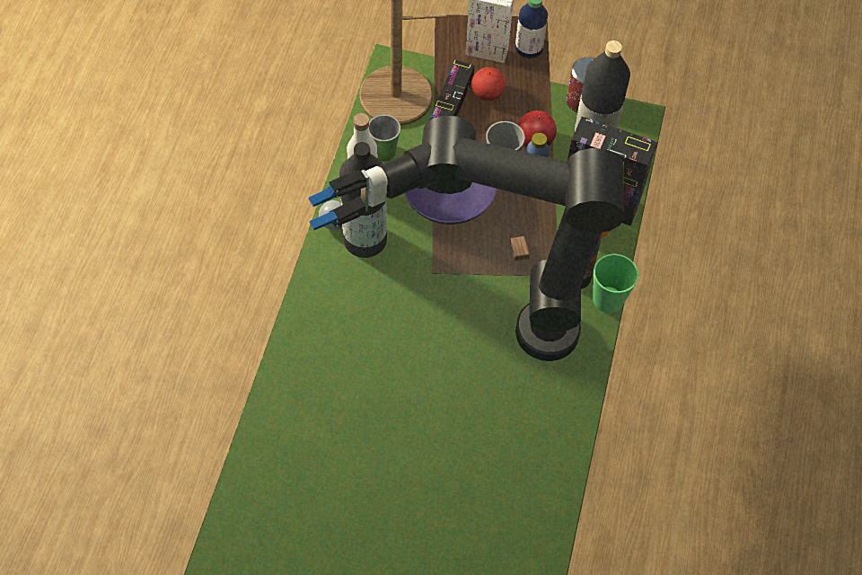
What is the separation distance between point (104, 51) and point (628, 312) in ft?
5.79

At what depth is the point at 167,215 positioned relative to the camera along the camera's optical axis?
3708 mm

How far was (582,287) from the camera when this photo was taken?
2.62 meters

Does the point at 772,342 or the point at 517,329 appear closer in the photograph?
the point at 517,329

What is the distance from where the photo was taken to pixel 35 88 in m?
3.92

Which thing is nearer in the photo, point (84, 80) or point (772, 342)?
point (772, 342)

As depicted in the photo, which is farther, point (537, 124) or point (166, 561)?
point (166, 561)

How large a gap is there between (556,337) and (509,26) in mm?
732

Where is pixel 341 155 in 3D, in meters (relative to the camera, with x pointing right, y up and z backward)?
(-0.188, 0.277, -2.774)

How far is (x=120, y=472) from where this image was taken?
332.1 cm

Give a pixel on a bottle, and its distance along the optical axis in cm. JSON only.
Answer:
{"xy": [532, 29], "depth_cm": 283.4}

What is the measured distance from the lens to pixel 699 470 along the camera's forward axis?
336.2cm

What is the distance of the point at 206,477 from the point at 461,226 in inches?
42.24

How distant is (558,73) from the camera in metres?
4.00

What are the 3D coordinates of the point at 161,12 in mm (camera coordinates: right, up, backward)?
(-836, 852, -4080)

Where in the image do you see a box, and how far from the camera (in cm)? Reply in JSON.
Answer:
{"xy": [454, 90], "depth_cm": 281.7}

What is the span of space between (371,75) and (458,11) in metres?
1.33

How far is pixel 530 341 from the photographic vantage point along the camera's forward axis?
2524 millimetres

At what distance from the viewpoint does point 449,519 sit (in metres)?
2.38
